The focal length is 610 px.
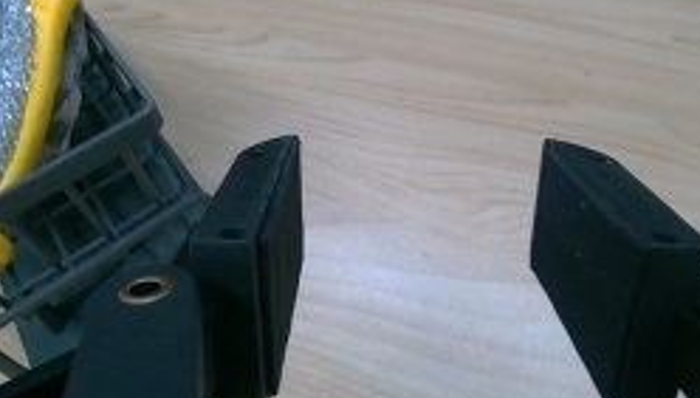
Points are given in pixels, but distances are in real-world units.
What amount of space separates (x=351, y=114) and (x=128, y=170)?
0.381 ft

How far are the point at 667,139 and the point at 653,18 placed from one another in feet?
0.286

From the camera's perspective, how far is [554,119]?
29.2 cm

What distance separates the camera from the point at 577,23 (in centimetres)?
33.0

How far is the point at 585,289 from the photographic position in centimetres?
8.6

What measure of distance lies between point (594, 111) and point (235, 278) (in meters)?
0.259

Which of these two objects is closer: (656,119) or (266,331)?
(266,331)

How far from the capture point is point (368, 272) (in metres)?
0.259

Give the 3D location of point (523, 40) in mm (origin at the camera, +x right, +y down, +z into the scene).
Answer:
(95, -86, 328)

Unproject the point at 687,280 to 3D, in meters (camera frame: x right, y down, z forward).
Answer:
(0.040, 0.010, 0.072)

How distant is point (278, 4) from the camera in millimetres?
385

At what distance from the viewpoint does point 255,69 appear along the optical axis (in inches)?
13.79

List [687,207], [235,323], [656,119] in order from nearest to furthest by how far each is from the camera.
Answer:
[235,323] < [687,207] < [656,119]

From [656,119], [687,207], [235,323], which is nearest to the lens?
[235,323]

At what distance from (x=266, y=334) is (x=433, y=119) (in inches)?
9.38

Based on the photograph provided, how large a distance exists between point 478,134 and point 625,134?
0.067 metres

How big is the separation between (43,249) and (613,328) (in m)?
0.207

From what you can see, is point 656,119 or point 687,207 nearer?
point 687,207

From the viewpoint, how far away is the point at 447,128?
29.9 cm

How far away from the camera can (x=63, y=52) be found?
204mm

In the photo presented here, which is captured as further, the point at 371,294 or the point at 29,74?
the point at 371,294

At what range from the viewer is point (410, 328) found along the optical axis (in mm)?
242

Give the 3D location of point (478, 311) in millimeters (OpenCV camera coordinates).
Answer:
(51, 44, 241)
